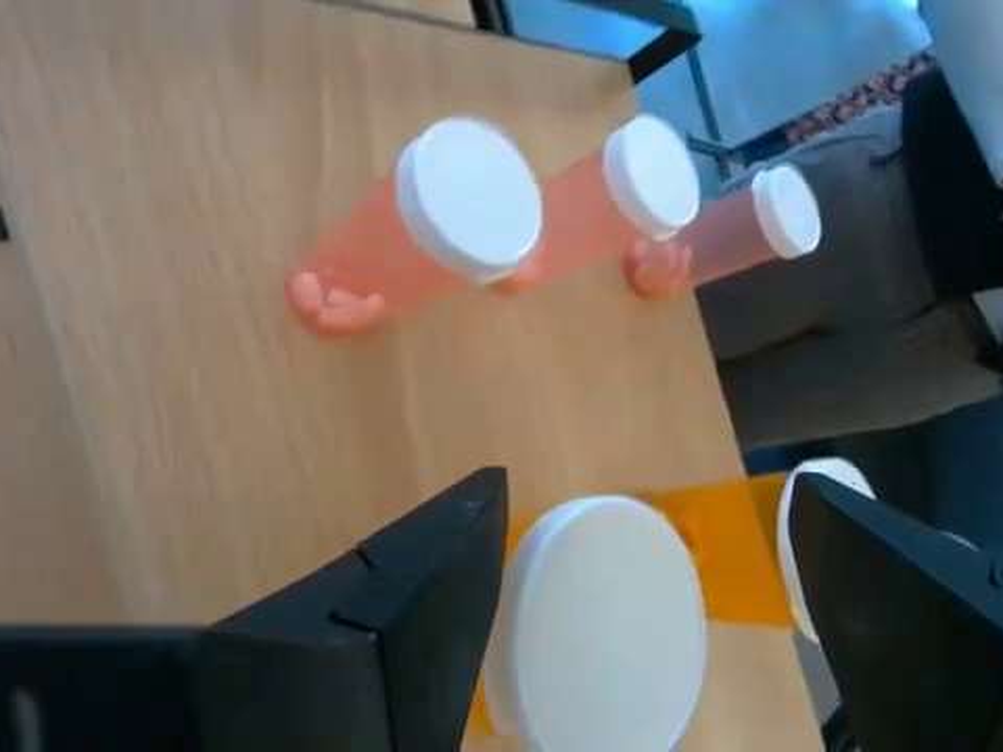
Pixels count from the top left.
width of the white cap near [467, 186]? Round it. around 3 centimeters
